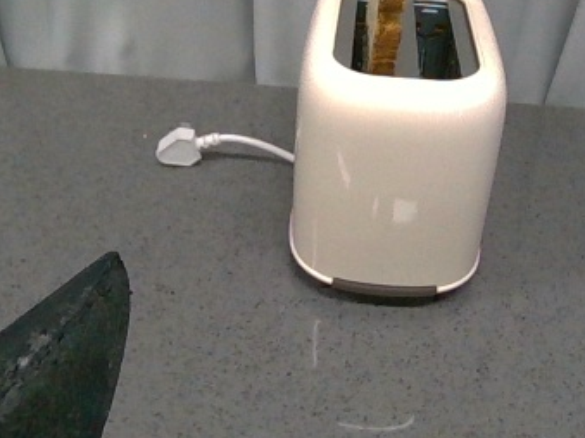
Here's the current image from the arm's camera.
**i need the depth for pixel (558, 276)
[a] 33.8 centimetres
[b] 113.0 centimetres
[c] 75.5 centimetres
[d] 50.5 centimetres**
[d]

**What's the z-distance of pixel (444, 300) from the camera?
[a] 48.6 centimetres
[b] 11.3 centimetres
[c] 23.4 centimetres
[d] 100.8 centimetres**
[a]

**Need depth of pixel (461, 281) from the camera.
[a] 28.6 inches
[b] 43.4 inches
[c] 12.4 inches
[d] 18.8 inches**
[d]

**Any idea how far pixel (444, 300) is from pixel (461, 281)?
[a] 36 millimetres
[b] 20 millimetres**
[b]

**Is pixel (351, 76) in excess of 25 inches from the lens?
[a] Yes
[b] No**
[b]

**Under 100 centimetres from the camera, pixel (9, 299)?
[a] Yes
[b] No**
[a]

